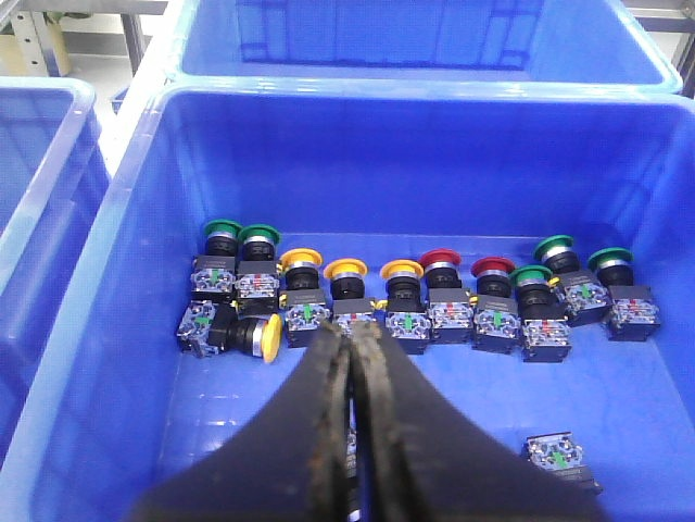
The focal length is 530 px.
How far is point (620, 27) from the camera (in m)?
0.513
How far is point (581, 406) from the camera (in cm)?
41.4
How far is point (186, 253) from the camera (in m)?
0.438
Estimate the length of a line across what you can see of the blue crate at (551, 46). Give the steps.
True span ≈ 42.2 cm
Opposite edges: (174, 46), (656, 46)
Span in the image = 656 − 174 = 482 px
